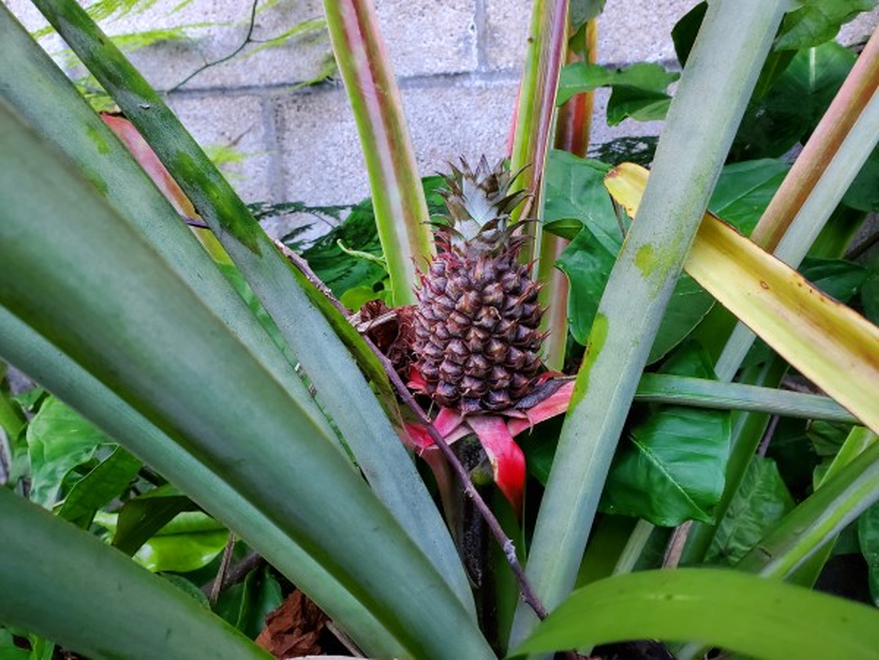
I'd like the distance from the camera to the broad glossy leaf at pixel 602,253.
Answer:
81.4 cm.
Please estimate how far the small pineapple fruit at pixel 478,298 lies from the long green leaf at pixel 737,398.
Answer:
18.3 cm.
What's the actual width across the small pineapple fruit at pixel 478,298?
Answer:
8.1 cm.
